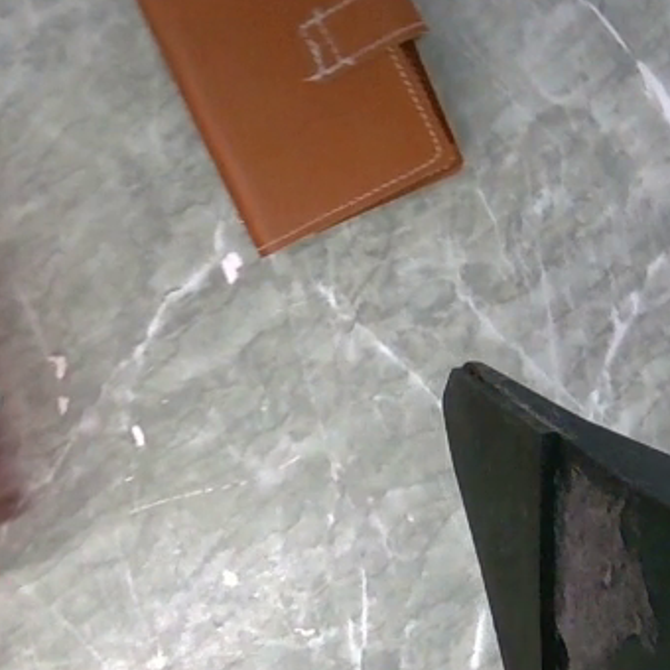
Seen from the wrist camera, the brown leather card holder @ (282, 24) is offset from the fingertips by 1.4 cm right.
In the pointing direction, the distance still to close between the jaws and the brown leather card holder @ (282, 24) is 14.1 cm.
